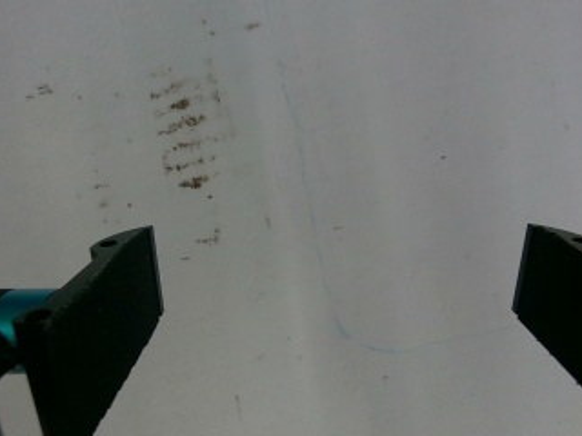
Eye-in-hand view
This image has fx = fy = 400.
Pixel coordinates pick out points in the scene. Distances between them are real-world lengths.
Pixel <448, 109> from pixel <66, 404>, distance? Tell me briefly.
The distance separating pixel <448, 109> and pixel <66, 404> is roughly 221 millimeters.
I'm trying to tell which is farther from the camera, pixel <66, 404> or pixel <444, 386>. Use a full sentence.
Of pixel <66, 404> and pixel <444, 386>, the one sitting further away is pixel <444, 386>.
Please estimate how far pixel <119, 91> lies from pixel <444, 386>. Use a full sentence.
A straight line from pixel <119, 91> to pixel <444, 386> would be 251 millimeters long.
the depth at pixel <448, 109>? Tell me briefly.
The depth of pixel <448, 109> is 221 millimeters.
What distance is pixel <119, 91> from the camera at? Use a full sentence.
In this image, the depth of pixel <119, 91> is roughly 226 millimeters.
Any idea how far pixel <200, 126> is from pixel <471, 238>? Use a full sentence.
A string stretched from pixel <200, 126> to pixel <471, 238> would measure 166 millimeters.
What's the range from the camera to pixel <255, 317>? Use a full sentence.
The estimated depth of pixel <255, 317> from the camera is 226 millimeters.
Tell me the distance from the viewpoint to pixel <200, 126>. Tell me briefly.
The camera is separated from pixel <200, 126> by 224 millimeters.
